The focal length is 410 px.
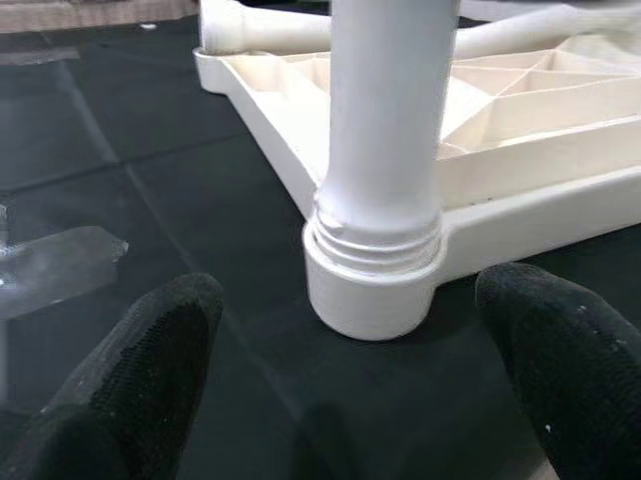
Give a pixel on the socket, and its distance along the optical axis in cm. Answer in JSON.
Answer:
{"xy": [379, 240], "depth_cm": 13.6}

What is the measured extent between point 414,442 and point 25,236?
0.691 feet

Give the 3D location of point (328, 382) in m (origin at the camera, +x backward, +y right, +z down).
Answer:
(-0.145, 0.001, 0.052)

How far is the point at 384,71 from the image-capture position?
110 millimetres

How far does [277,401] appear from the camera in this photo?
13.9 cm

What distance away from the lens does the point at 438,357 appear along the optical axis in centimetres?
15.4

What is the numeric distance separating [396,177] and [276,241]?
0.099 metres

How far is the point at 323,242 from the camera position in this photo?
14.6 cm

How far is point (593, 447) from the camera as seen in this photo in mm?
63

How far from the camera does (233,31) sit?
1.211 ft

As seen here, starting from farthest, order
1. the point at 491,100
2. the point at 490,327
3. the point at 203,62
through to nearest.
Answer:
the point at 203,62, the point at 491,100, the point at 490,327

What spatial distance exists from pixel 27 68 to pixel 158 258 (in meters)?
0.387

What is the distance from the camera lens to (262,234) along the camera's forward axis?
216 millimetres

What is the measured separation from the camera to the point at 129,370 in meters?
0.063

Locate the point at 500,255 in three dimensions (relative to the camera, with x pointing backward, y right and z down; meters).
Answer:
(-0.186, 0.081, 0.009)

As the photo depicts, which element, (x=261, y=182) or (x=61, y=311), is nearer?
(x=61, y=311)

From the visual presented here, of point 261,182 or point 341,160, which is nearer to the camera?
point 341,160
